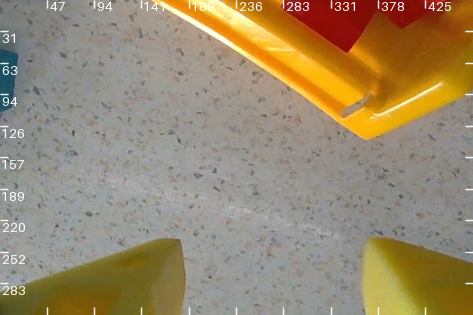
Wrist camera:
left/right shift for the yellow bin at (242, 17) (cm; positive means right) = -1
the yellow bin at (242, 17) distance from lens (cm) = 17
